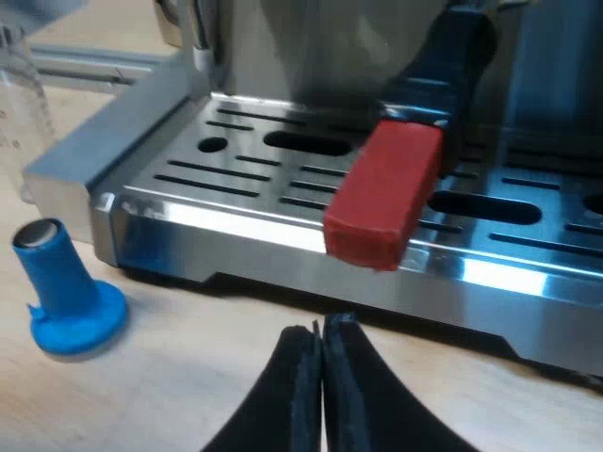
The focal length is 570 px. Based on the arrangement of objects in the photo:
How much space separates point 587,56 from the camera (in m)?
0.31

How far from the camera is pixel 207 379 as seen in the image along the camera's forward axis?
295mm

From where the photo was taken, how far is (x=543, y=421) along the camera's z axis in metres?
0.27

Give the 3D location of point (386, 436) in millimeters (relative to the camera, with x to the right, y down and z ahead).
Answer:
(10, 25, 72)

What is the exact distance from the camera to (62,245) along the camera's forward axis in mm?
285

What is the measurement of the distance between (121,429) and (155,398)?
0.02 meters

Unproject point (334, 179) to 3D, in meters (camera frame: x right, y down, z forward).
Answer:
(0.014, -0.032, 0.324)

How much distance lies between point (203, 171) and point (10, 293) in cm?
14.2

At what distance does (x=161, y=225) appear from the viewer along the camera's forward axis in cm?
31.5

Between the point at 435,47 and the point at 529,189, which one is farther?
the point at 529,189

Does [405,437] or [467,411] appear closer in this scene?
[405,437]

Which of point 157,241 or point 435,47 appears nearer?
point 435,47

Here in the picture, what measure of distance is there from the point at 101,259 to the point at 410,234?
0.25m

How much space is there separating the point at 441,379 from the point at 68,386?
0.621ft

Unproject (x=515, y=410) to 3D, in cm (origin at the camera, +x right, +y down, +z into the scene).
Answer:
(9.6, 8.1, 27.0)

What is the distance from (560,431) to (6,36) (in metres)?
0.38

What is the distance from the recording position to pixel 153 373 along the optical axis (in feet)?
0.99

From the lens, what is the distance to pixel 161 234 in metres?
0.32

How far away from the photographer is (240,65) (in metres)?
0.39

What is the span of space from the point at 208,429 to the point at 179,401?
0.077ft

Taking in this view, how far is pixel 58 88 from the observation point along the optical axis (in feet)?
1.86

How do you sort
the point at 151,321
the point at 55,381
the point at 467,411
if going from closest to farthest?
the point at 467,411
the point at 55,381
the point at 151,321

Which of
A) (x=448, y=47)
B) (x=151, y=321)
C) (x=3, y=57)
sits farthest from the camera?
(x=3, y=57)
